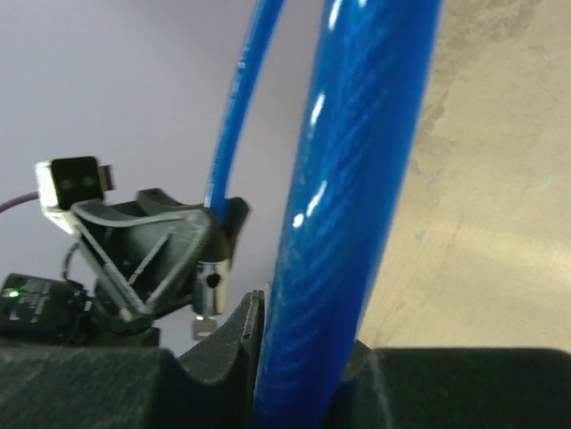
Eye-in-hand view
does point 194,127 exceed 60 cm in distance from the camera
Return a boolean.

True

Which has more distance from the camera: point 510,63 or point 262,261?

Point 262,261.

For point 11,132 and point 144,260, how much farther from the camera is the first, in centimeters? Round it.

Point 11,132 is farther by 36 cm.

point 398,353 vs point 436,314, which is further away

Point 436,314 lies farther out.

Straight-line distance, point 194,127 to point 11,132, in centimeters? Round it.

Straight line: 29 cm.

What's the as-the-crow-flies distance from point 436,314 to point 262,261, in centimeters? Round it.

~45 cm

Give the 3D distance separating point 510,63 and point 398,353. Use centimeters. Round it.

Around 45 cm, point to point.

